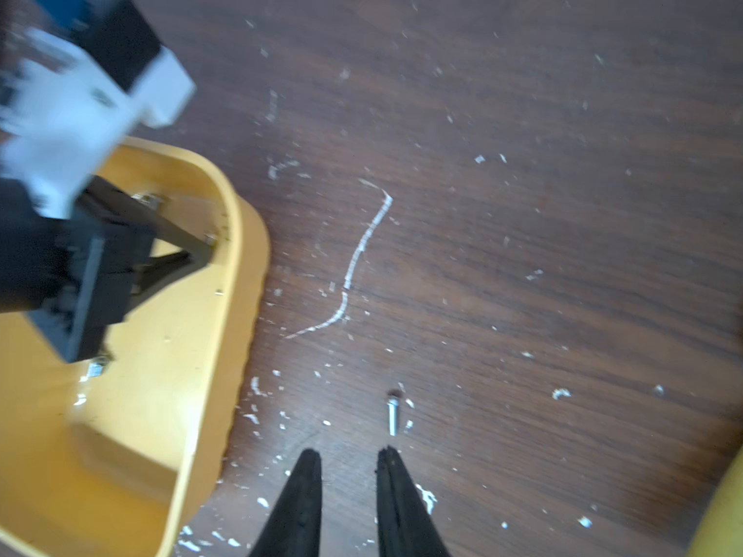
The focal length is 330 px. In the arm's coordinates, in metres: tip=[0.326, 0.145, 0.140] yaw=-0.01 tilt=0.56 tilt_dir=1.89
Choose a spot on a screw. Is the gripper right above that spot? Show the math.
Screw: pixel (393, 400)
Spot straight below the gripper: (383, 379)
Gap right in the picture ≈ 0.007 m
Gap up in the picture ≈ -0.012 m
Picture right, in the arm's axes = (cos(yaw), sin(yaw)) = (cos(-0.01), sin(-0.01)) = (1.000, -0.010)
Picture up, in the arm's axes = (-sin(yaw), cos(yaw)) = (0.010, 1.000)
Move = gap right × picture right + gap up × picture up = 0.007 × (1.000, -0.010) + (-0.012) × (0.010, 1.000) = (0.007, -0.012) m
Goal = tip + move = (0.326, 0.145) + (0.007, -0.012) = (0.333, 0.133) m
Distance to move = √(0.007² + (-0.012)²) = 0.014 m
Lined up (within 0.02 m)? 0.014 < 0.02, so yes
